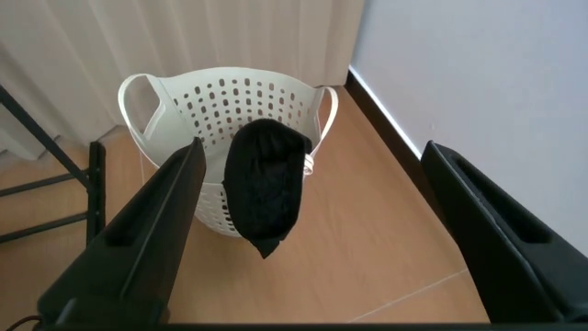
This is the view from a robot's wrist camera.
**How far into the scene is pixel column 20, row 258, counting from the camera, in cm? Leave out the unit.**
78.5

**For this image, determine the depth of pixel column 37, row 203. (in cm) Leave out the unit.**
88.2

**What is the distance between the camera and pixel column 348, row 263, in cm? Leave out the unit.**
82.3

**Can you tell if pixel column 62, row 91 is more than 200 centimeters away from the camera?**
nope

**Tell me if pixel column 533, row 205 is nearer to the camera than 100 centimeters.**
yep

